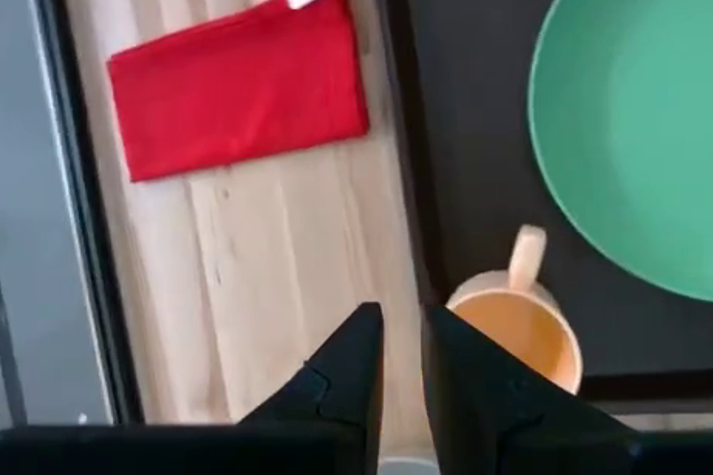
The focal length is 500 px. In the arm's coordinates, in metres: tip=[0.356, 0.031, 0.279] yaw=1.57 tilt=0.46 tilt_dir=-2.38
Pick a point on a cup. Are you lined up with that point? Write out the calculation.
Cup: at (501, 300)
Going straight down, the gripper lands at: (498, 261)
Offset right in the image ≈ 0.008 m
Offset up in the image ≈ -0.017 m
Image right, in the arm's axes = (cos(yaw), sin(yaw)) = (cos(1.57), sin(1.57)) = (0.001, 1.000)
Image up, in the arm's axes = (-sin(yaw), cos(yaw)) = (-1.000, 0.001)
Move = offset right * image right + offset up * image up = 0.008 * (0.001, 1.000) + (-0.017) * (-1.000, 0.001) = (0.017, 0.008) m
Goal = tip + move = (0.356, 0.031) + (0.017, 0.008) = (0.373, 0.039) m
Distance to move = sqrt(0.017^2 + 0.008^2) = 0.019 m
Lined up (within 0.02 m)? 0.019 < 0.02, so yes
